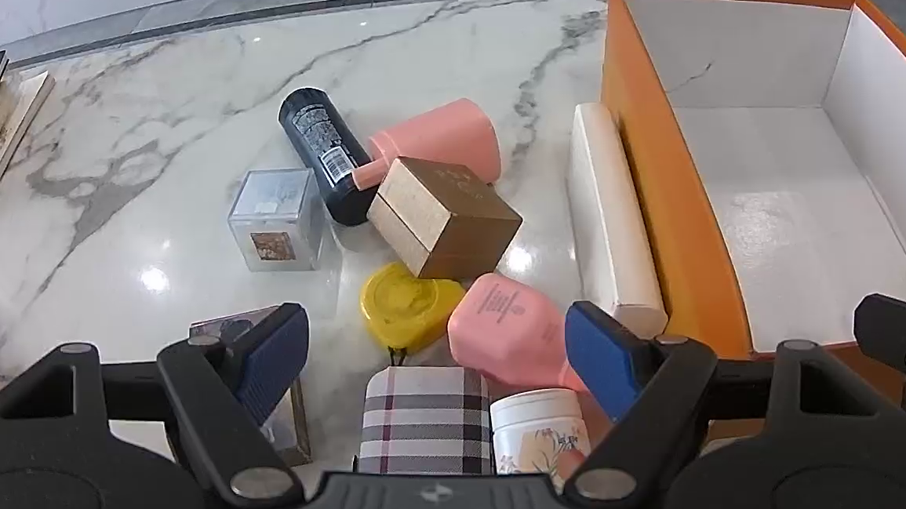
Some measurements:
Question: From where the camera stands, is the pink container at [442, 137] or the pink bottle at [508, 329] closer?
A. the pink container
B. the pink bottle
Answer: B. the pink bottle

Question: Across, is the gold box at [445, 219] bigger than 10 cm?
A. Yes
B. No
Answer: B. No

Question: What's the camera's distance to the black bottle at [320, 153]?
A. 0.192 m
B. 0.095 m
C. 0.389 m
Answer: C. 0.389 m

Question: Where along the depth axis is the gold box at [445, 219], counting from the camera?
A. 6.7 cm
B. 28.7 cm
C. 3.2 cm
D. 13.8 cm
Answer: B. 28.7 cm

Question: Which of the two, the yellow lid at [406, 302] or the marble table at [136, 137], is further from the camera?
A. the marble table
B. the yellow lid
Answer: A. the marble table

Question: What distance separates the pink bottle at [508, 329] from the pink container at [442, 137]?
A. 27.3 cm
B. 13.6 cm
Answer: B. 13.6 cm

